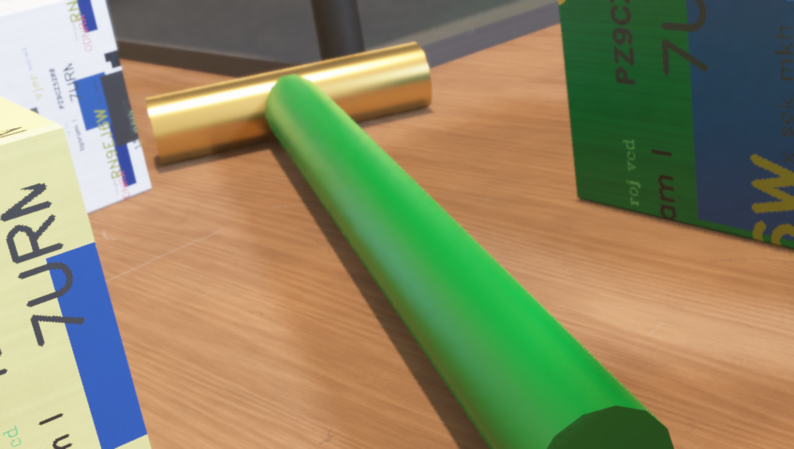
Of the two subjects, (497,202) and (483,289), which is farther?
(497,202)

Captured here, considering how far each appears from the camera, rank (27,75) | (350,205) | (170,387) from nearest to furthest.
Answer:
1. (170,387)
2. (350,205)
3. (27,75)

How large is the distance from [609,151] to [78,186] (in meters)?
0.17

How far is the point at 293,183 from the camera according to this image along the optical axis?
0.38m

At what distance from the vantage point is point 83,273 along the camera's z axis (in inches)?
7.22

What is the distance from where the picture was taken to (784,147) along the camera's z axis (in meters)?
0.26

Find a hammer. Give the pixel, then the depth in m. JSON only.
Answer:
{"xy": [417, 248], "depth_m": 0.241}

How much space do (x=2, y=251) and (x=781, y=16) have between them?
17.6cm

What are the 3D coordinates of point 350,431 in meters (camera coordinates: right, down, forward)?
(-0.009, 0.042, 0.220)

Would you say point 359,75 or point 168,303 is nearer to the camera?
point 168,303

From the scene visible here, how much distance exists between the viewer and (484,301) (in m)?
0.21

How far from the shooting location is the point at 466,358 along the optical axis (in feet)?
0.65

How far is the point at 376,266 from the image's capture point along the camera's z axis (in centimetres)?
25.7

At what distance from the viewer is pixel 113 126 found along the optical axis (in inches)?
15.00

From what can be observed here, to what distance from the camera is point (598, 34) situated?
0.29 m

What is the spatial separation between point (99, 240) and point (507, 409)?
0.21 m

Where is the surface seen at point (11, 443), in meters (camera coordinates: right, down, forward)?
(-0.065, 0.037, 0.183)

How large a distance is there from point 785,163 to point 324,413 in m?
0.13
